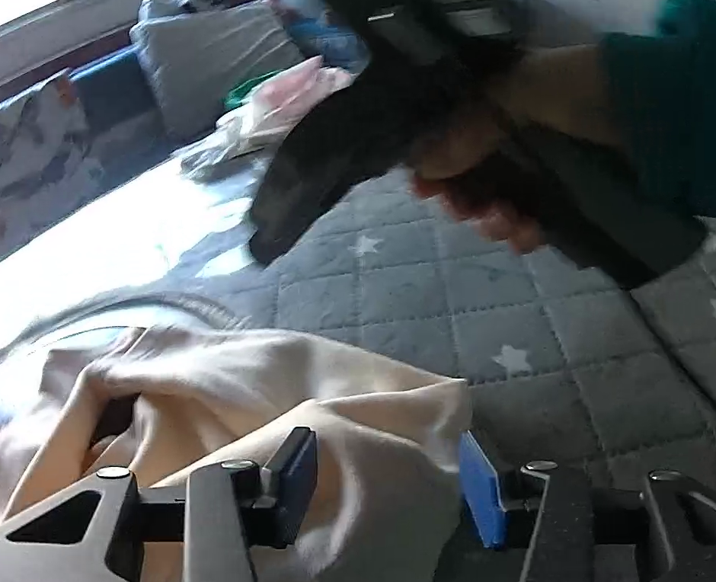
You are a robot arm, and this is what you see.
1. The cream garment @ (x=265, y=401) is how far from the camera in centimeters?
25.1
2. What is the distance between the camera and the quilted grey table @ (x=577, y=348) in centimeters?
26.4
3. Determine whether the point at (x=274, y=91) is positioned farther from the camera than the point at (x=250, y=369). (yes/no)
yes
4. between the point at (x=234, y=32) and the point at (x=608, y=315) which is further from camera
point at (x=234, y=32)
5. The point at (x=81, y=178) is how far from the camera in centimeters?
164.6
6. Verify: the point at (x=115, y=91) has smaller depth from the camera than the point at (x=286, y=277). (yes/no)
no
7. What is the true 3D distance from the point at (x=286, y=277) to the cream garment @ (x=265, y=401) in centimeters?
13.4
